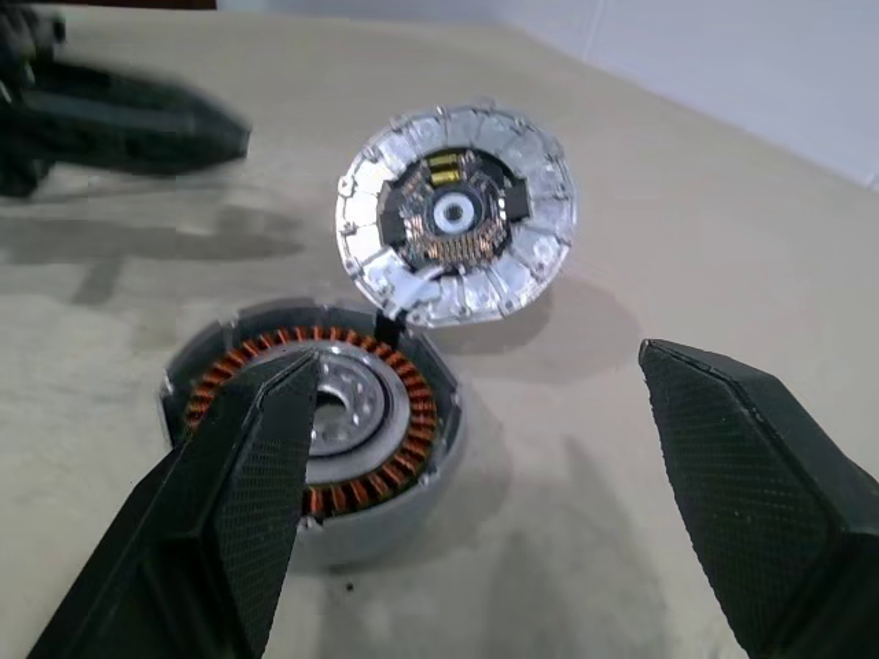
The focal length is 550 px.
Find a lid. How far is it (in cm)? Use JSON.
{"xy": [456, 206], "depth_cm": 21.2}
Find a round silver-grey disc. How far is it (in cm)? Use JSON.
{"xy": [434, 295], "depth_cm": 20.2}
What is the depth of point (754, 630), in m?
0.071
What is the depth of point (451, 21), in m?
0.870
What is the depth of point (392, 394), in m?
0.177
